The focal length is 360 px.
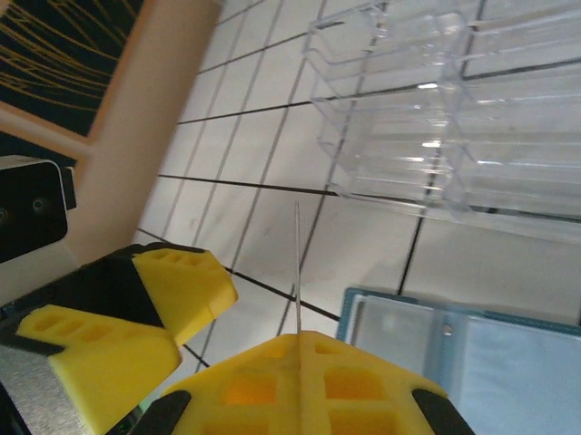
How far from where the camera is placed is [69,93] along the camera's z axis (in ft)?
1.96

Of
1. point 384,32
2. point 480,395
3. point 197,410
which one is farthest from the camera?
point 384,32

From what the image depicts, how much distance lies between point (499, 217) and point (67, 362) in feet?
0.76

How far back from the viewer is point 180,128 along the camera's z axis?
629mm

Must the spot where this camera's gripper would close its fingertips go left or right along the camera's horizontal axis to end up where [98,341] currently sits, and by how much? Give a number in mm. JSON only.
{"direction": "left", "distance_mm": 70}

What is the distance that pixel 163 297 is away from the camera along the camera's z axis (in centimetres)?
19.1

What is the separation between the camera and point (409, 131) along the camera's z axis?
0.28 m

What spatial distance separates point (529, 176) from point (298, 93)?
265mm

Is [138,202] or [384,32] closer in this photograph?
[384,32]

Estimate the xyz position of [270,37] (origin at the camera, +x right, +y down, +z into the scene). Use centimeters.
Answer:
(-2.8, -25.7, 49.8)

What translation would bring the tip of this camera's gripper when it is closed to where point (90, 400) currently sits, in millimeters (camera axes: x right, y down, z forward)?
(-69, 26, 27)

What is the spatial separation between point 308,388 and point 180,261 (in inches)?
5.44

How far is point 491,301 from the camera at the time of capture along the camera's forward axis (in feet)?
0.68

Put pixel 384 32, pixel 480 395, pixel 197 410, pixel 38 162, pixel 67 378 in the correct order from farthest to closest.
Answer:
pixel 384 32 > pixel 480 395 > pixel 38 162 > pixel 67 378 > pixel 197 410

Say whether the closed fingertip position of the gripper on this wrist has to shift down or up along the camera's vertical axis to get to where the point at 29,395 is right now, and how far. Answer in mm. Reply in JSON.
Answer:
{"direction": "down", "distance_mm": 28}

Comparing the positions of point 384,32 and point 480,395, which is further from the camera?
point 384,32

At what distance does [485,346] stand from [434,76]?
20.5 cm

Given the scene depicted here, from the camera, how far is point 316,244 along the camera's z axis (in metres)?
0.32

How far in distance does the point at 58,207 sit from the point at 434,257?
0.22m

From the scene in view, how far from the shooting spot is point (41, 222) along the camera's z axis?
17.1cm

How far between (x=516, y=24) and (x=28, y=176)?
1.030 feet

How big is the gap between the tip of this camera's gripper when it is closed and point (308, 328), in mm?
210

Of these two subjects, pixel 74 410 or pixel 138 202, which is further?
pixel 138 202

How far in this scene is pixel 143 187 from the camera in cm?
68.0

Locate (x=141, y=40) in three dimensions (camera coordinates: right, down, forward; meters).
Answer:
(-0.276, -0.336, 0.658)

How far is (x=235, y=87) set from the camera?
52.5cm

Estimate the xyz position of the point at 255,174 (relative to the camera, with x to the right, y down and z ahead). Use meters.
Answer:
(-0.040, -0.055, 0.419)
